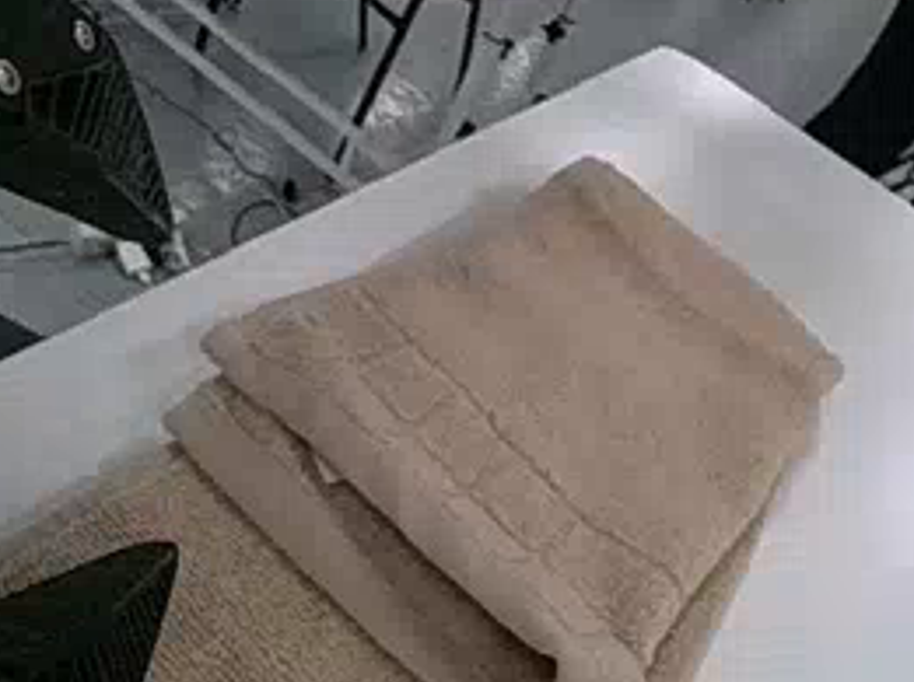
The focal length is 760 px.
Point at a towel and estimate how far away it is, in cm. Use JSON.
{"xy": [583, 375], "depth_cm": 31.1}
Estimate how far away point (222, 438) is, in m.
0.234
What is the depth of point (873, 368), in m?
0.437
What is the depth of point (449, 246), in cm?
34.4
